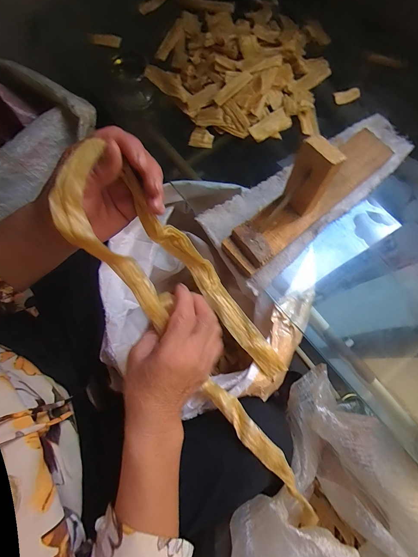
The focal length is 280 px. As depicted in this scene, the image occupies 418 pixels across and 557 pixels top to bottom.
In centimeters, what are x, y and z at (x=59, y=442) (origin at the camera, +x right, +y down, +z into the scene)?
(-17.2, 18.8, 31.9)

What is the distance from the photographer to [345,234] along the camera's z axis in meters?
0.389

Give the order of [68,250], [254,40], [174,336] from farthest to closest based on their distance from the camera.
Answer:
[254,40], [68,250], [174,336]

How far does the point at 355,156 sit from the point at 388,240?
12.8 centimetres

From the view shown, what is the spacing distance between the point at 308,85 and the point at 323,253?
0.285 meters

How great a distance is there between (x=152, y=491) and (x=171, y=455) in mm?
32

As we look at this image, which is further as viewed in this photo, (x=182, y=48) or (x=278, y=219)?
(x=182, y=48)

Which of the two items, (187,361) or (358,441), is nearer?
(187,361)

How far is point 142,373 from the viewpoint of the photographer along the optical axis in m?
0.256

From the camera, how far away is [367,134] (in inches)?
15.91

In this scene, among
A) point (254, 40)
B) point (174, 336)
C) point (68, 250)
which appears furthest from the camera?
point (254, 40)

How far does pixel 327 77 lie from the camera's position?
0.457 meters

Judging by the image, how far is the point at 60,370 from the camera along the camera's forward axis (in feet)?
1.767

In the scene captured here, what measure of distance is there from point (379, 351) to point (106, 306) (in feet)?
1.384

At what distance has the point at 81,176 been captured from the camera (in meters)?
0.218

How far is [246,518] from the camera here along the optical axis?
14.34 inches

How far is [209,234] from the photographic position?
1.264ft

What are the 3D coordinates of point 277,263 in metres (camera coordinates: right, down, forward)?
(0.092, -0.021, 0.371)

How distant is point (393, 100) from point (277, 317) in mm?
440

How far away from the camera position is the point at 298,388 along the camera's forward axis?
1.501ft

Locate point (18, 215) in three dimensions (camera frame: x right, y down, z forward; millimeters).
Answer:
(-186, -62, 274)

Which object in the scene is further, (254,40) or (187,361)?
(254,40)

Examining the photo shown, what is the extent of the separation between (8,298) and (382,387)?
52.1 centimetres
